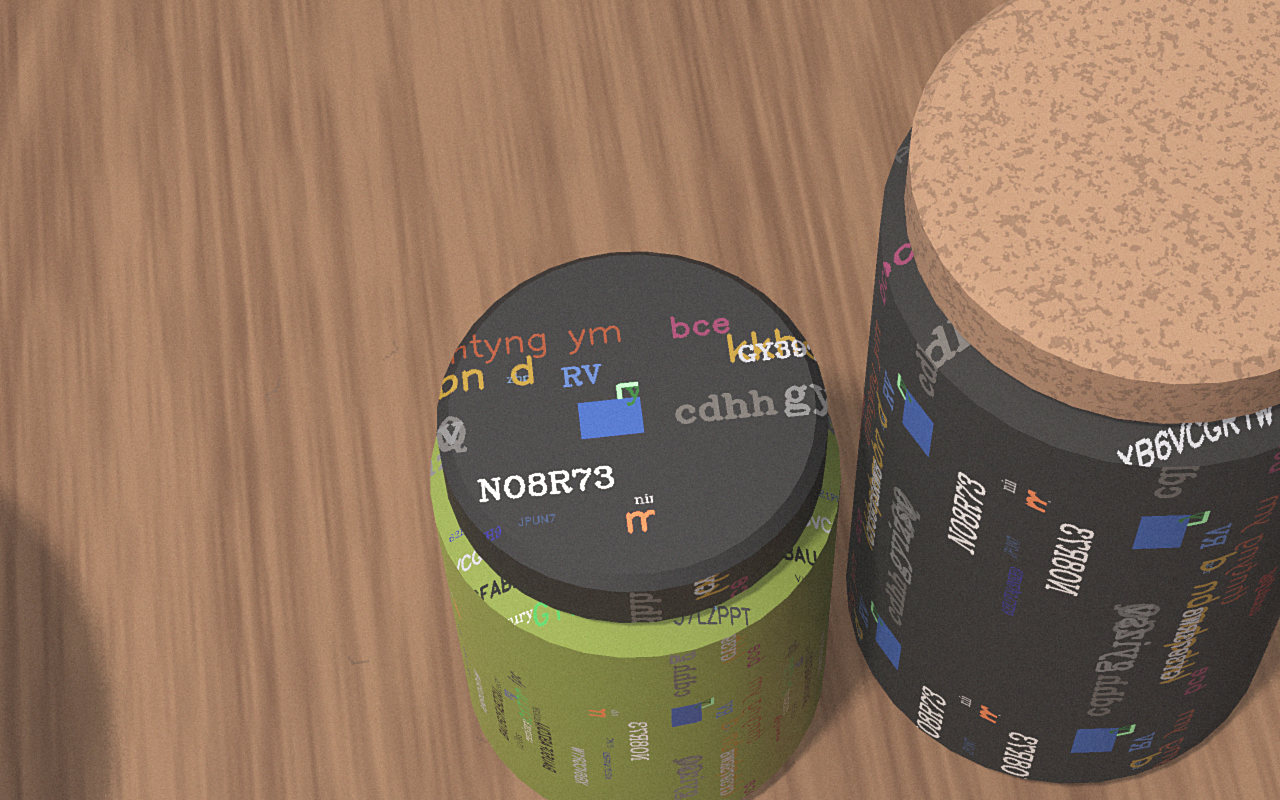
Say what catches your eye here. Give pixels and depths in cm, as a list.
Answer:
- jar (1077, 388): 36.9 cm

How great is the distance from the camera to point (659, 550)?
40.2 centimetres

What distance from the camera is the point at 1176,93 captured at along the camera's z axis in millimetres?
385

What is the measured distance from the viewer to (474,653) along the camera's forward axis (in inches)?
17.75

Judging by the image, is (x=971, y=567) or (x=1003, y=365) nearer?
(x=1003, y=365)

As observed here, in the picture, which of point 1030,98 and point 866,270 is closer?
point 1030,98

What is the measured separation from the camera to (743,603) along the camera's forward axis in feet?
1.366

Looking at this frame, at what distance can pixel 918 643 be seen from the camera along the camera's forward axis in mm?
460

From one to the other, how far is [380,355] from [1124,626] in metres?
0.179

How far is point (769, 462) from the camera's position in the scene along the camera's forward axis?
0.409 meters

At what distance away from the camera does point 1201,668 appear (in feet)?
1.461

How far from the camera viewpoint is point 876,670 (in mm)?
488

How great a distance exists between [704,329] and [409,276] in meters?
0.138

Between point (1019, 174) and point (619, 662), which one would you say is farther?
point (619, 662)

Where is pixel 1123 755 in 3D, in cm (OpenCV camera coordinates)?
(8.6, 6.3, 47.1)

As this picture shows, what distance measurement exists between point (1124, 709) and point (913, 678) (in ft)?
0.131

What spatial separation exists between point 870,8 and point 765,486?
0.200 metres

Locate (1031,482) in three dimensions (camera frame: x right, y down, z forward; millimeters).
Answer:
(58, 12, 390)
